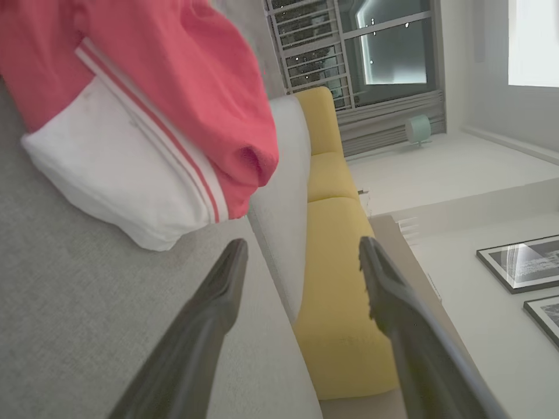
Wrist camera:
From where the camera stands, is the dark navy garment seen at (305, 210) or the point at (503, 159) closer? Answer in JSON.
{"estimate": null}

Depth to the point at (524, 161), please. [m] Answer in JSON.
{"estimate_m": 2.27}

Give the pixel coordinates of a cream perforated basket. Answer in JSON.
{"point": null}

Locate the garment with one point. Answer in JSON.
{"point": [161, 104]}

